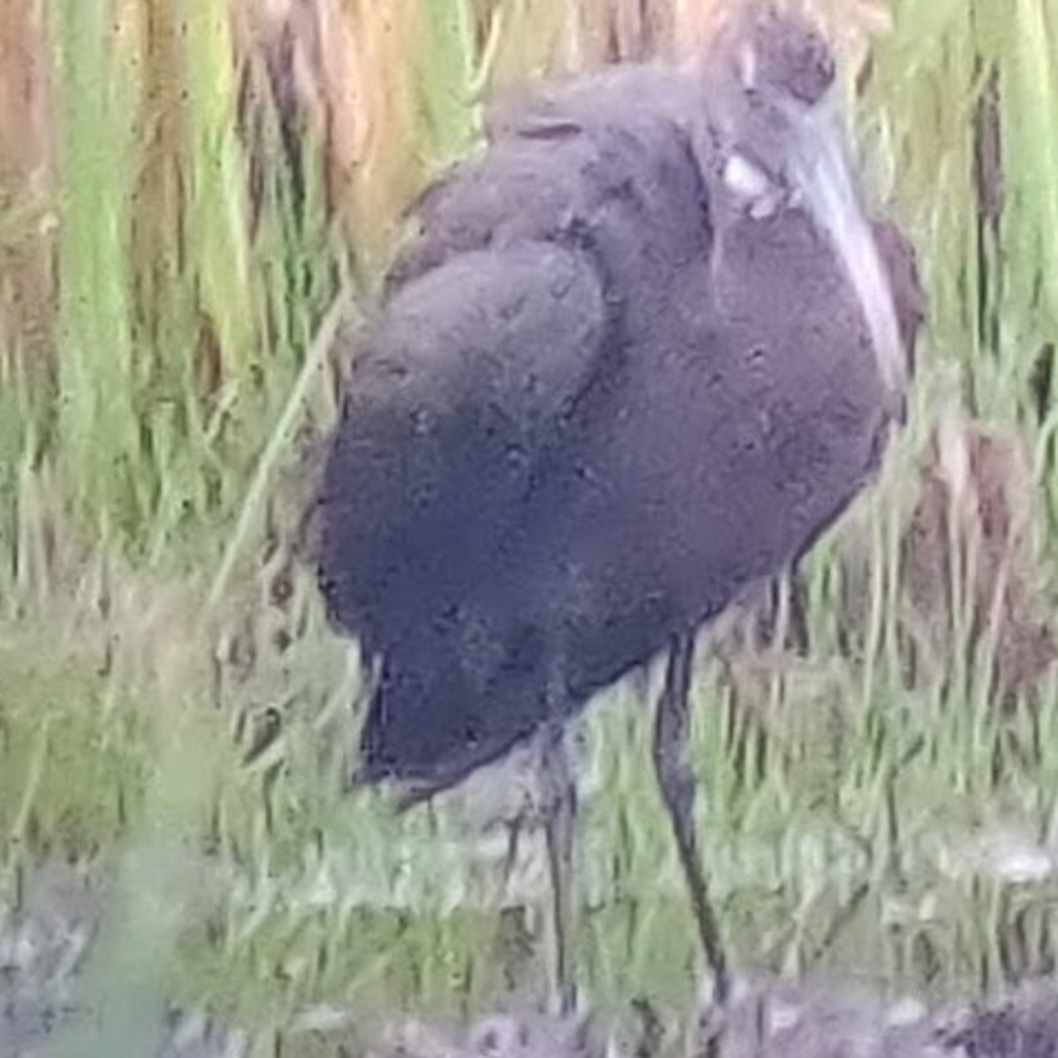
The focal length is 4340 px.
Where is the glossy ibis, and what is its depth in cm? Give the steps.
Location: (609, 408)
Edge pixels: (434, 791), (786, 3)
Size in pixels = sqrt((786 - 434)**2 + (791 - 3)**2) = 863 px
True size ~ 35.0 cm
Distance from the camera = focal length * true size / size in pixels = 4340 * 35.0 / 863 = 176.0 cm
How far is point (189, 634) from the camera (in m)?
1.76
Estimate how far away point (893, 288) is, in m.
1.75
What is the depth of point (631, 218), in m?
1.75
